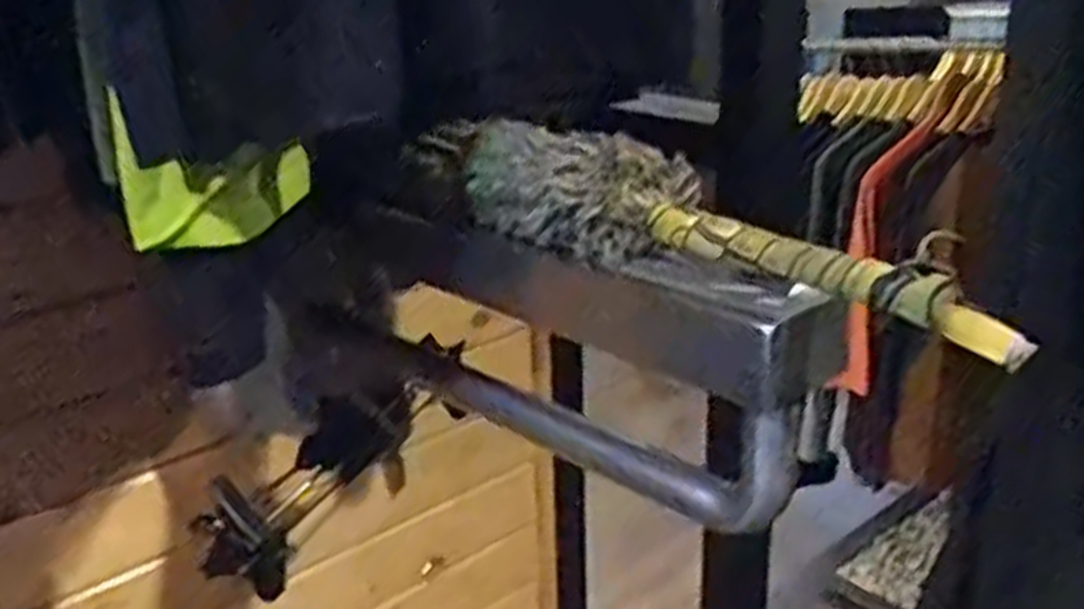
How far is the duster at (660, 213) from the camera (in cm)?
49.6
